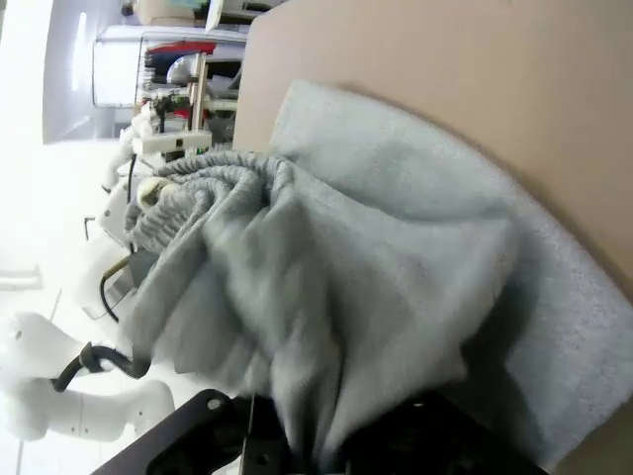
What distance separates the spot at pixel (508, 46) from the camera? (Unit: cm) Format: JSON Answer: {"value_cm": 11.7}
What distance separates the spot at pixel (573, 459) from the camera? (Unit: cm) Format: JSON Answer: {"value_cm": 8.9}
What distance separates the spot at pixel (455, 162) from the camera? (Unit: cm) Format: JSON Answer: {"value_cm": 14.5}
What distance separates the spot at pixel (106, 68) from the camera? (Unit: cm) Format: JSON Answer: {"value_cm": 349.5}
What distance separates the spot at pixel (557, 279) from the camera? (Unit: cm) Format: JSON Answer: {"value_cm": 10.2}
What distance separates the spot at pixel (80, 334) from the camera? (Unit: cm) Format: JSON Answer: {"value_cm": 317.6}
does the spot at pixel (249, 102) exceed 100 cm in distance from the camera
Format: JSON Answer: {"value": false}
